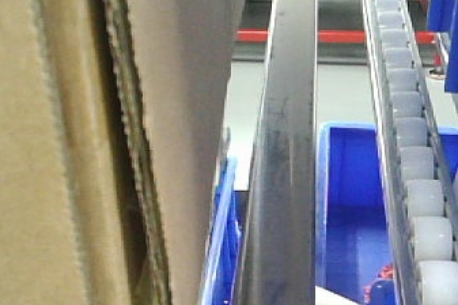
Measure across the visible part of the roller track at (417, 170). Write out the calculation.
Real span: about 4.5 cm
Opposite edges: (381, 180), (446, 164)
Span in the image = sqrt((446 - 381)^2 + (180 - 164)^2) = 67 px
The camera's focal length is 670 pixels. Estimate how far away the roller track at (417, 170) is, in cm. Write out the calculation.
Depth = focal length * real span / span in the image = 670 * 4.5 / 67 = 45.0 cm
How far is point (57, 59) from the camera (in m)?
0.134
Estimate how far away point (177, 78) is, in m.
0.197
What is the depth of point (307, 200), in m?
0.362
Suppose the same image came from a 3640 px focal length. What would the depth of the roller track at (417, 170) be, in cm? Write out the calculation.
Depth = focal length * real span / span in the image = 3640 * 4.5 / 67 = 244.5 cm
